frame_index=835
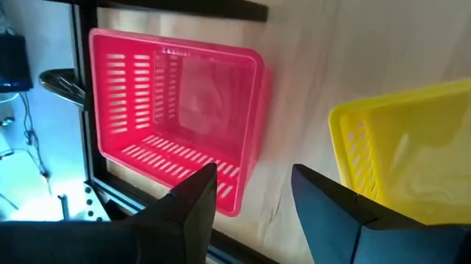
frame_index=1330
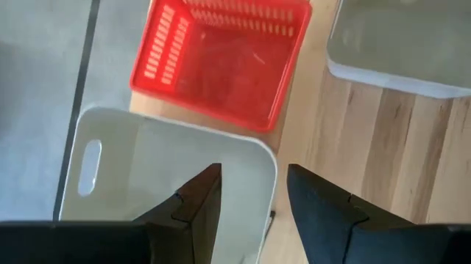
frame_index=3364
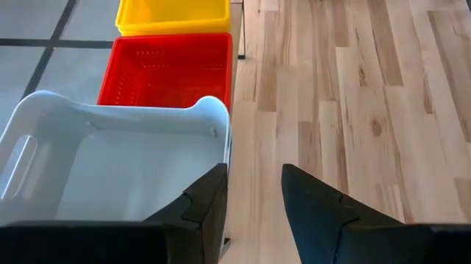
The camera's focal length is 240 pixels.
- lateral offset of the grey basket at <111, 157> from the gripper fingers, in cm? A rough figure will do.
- 17 centimetres to the left.
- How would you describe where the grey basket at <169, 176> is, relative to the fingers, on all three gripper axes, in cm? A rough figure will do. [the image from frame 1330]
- 9 centimetres to the left, 9 centimetres down, 16 centimetres forward.
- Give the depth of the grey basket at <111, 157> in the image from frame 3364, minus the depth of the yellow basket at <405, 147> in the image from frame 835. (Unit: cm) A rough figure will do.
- 15 centimetres.
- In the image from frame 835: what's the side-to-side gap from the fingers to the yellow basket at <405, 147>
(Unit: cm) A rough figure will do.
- 10 centimetres to the right.
